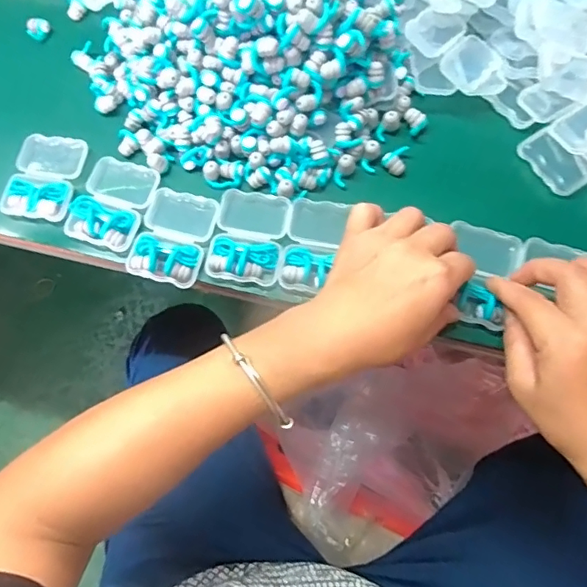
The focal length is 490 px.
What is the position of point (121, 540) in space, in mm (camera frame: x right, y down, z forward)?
(-160, 227, 449)

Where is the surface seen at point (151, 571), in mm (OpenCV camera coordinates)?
(-128, 249, 440)

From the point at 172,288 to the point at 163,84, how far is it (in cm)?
83.7

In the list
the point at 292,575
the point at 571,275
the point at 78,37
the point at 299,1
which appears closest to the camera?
the point at 571,275

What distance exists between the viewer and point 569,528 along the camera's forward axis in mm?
471

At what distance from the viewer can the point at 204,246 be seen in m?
0.380

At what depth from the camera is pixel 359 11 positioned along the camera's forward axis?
367mm

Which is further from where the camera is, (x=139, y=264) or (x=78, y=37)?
(x=78, y=37)

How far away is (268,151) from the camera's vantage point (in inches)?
15.64

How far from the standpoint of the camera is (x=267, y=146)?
1.298 ft

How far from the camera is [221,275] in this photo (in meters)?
0.370

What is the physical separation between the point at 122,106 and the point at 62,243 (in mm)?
136

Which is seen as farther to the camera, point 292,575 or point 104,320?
point 104,320

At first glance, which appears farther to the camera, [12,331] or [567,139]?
[12,331]

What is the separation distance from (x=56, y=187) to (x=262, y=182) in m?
0.169

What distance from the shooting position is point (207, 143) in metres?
0.396

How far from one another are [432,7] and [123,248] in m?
0.317

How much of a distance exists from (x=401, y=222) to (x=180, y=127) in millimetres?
197

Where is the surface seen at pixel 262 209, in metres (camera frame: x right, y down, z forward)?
(-0.026, -0.068, 0.395)

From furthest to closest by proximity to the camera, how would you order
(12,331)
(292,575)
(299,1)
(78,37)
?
(12,331)
(78,37)
(292,575)
(299,1)

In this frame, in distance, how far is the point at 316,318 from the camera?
30.0 cm

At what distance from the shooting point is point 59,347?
1124 mm

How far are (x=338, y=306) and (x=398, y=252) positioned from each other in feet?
0.164
